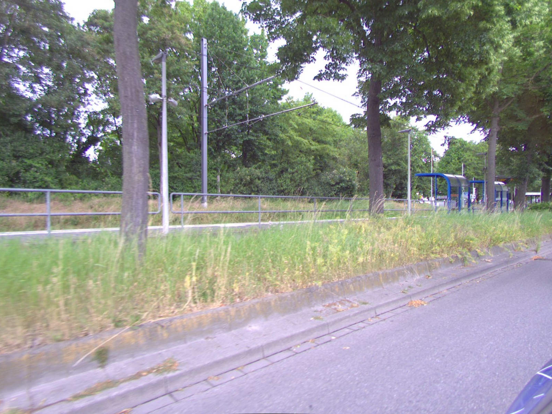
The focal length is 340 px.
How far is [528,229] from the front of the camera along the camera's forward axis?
11928mm

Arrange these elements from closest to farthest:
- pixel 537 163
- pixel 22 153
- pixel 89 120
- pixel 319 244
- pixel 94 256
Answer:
pixel 94 256 < pixel 319 244 < pixel 22 153 < pixel 537 163 < pixel 89 120

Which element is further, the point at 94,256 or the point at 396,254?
the point at 396,254

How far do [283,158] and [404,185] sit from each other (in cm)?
1862

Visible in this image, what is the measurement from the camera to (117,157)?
23339mm

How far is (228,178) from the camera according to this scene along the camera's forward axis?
25208 mm

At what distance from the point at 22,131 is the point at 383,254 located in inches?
708

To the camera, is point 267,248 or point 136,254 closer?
point 136,254

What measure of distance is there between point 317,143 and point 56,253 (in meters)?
26.0

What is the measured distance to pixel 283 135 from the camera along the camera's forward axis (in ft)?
85.7

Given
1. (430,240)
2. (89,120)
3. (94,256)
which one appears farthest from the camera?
(89,120)

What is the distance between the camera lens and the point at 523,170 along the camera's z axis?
19928mm

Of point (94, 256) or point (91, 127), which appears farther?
point (91, 127)

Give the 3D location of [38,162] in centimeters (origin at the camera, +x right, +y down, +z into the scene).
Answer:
(-1184, -214, 1691)

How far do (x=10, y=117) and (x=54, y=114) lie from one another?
1.75 meters

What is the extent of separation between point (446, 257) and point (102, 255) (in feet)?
21.3

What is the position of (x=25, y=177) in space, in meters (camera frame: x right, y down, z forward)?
(-12.29, -1.39, 16.66)

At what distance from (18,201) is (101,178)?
7727 millimetres

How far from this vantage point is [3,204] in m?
15.2

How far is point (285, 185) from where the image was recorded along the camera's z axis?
28.0 metres

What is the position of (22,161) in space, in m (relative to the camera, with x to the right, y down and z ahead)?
(-12.31, -2.14, 16.49)

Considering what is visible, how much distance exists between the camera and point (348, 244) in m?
6.81

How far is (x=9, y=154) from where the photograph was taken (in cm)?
1596
